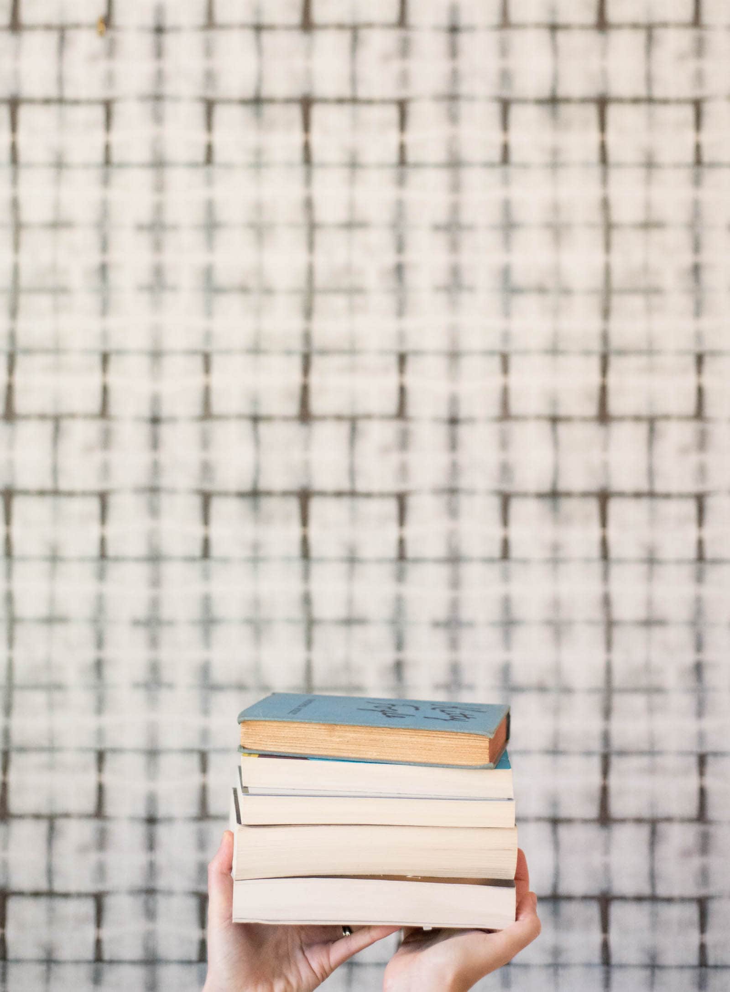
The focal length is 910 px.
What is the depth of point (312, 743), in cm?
63.6
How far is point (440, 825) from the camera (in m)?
0.632
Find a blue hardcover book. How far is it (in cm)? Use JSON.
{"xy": [377, 730], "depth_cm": 63.0}
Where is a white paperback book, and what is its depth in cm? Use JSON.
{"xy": [369, 899], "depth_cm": 63.7}
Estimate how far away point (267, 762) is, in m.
0.638
